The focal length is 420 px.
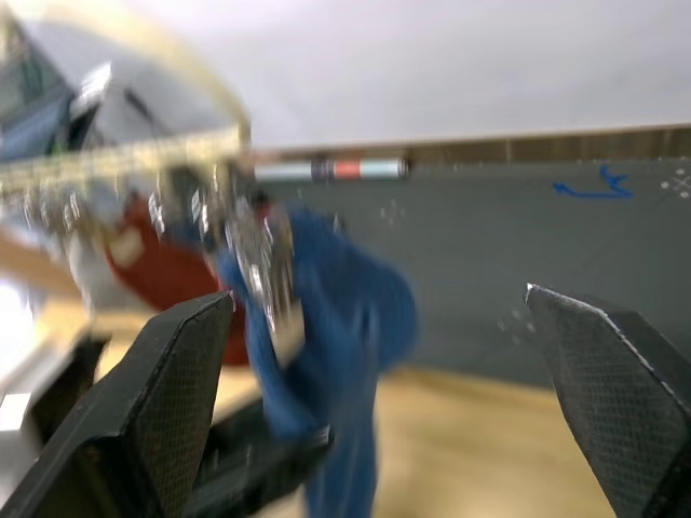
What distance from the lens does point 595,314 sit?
0.077 meters

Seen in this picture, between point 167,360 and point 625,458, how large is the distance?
7.7 centimetres

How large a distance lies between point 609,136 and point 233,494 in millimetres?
1110

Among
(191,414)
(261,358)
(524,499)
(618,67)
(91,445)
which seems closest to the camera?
(91,445)

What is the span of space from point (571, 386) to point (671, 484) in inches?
0.98

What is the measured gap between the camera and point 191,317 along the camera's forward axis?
0.268 ft

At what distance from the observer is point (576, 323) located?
0.274 feet

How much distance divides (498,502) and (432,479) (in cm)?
4.4

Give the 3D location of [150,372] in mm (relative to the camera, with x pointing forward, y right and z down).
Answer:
(65, -31, 18)

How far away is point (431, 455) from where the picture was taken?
0.294 meters

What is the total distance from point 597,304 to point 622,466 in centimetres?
2.8

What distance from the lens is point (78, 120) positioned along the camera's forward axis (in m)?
1.022

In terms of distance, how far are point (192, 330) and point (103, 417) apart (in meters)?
0.023

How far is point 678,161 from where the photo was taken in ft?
3.082

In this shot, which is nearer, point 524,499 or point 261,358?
point 261,358

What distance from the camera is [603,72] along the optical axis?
0.859 m

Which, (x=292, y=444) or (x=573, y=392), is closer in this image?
(x=573, y=392)

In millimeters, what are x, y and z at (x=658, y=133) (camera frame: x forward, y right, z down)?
(928, 701, -275)

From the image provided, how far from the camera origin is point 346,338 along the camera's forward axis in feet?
0.499

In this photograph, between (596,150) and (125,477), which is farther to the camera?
(596,150)

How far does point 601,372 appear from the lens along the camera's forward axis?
7.4 centimetres

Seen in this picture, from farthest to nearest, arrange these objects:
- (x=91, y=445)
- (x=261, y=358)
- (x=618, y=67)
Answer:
1. (x=618, y=67)
2. (x=261, y=358)
3. (x=91, y=445)

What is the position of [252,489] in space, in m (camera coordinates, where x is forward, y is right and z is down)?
(0.151, -0.034, 0.085)
